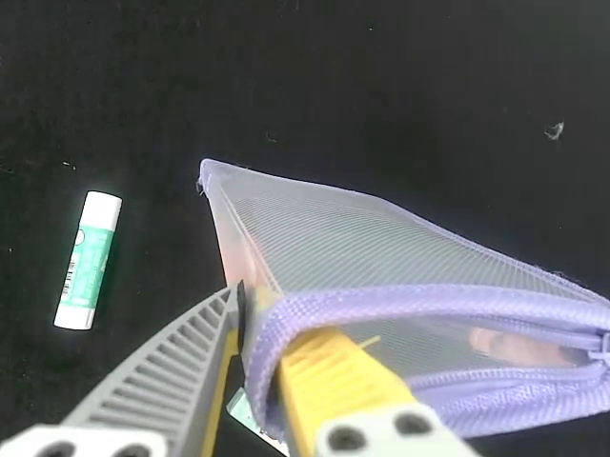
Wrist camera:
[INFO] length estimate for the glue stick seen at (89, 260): 0.08 meters
